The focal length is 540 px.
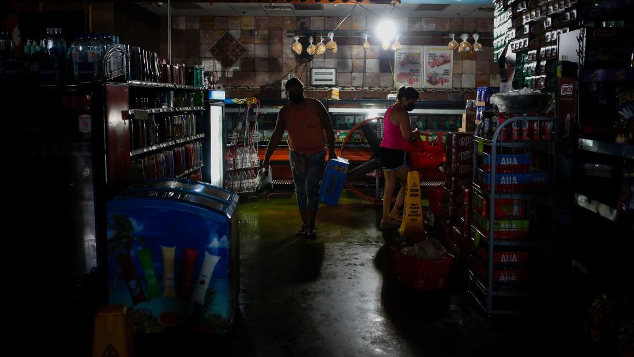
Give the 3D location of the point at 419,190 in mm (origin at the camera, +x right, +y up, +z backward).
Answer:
(1182, -136, -6180)

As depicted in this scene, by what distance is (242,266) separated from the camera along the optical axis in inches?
211

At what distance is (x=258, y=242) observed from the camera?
6.25m

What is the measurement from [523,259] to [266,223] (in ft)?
12.8

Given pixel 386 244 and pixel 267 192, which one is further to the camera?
pixel 267 192

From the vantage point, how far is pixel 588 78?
144 inches

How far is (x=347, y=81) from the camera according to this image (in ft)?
43.9

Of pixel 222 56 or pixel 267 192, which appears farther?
pixel 222 56

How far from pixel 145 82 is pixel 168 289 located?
89.9 inches

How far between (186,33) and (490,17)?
7.45 m

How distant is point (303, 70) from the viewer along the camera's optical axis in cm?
1328

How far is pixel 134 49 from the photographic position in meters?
5.11

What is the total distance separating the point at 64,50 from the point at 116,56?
38 cm

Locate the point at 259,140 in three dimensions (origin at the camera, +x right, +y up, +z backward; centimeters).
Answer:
(-102, 67, -959)

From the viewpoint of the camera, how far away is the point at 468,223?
16.4 ft

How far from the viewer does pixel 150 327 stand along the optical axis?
143 inches

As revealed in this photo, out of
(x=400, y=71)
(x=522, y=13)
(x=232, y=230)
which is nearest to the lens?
(x=232, y=230)

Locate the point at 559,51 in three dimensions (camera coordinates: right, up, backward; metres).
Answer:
(1.84, 0.96, -4.07)

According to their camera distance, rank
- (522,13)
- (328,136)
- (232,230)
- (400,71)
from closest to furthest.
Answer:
(232,230) < (522,13) < (328,136) < (400,71)

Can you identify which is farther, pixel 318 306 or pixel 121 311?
pixel 318 306

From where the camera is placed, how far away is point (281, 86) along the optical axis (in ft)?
43.8

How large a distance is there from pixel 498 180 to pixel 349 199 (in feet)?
17.2

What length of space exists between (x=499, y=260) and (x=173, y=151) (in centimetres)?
401
